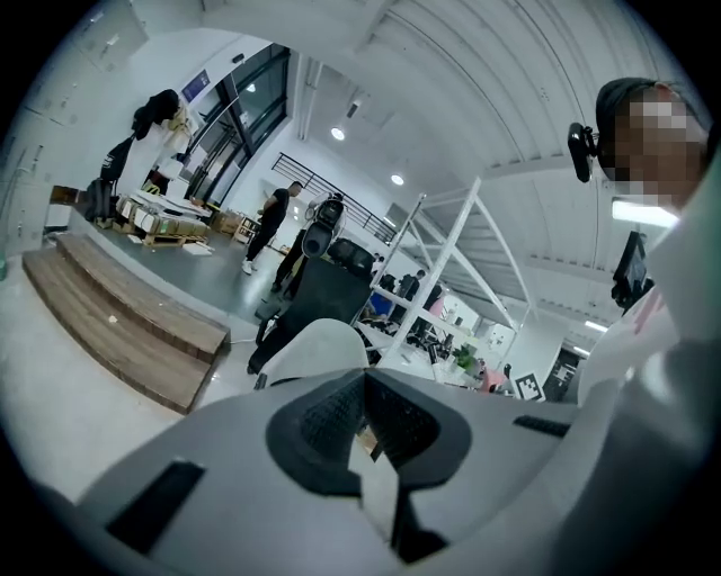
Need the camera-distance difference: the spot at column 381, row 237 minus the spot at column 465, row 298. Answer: 540cm
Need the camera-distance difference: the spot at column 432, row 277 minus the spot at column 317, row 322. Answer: 24cm
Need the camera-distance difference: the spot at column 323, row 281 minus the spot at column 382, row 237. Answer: -607cm
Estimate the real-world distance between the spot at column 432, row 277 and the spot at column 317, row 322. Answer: 64cm
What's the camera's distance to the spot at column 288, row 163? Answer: 533cm
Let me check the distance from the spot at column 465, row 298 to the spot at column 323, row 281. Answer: 161cm
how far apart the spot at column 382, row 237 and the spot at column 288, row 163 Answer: 485cm
